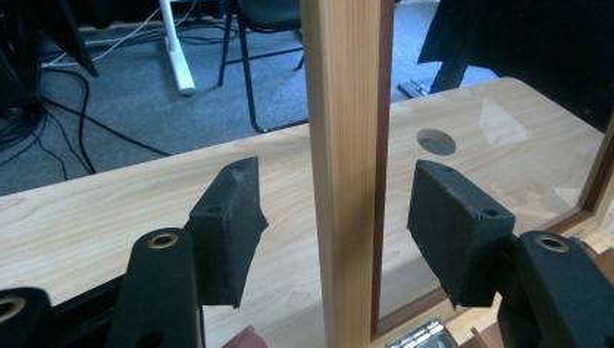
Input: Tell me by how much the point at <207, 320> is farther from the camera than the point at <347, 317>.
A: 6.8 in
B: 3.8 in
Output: B: 3.8 in
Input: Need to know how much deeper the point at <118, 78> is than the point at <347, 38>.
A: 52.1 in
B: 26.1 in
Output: A: 52.1 in
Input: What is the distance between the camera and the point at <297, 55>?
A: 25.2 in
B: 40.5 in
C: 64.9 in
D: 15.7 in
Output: C: 64.9 in
